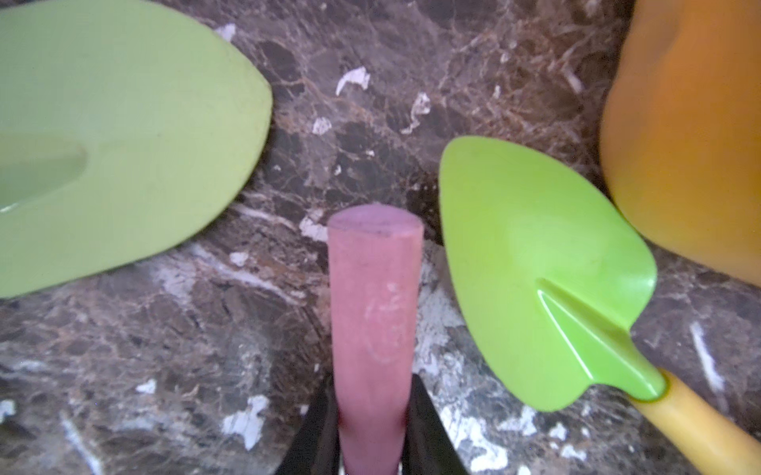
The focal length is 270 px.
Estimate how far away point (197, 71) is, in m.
0.084
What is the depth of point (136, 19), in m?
0.080
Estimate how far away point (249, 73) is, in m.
0.085
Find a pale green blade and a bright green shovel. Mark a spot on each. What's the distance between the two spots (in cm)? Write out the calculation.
Pale green blade: at (104, 143), depth: about 8.2 cm
Bright green shovel: at (536, 268), depth: about 9.2 cm
Offset in the image plane: about 14.5 cm
Depth offset = 9.2 - 8.2 = 1.0 cm
Straight-line distance = sqrt(offset in the image plane^2 + depth offset^2) = sqrt(14.5^2 + 1.0^2) = 14.5 cm
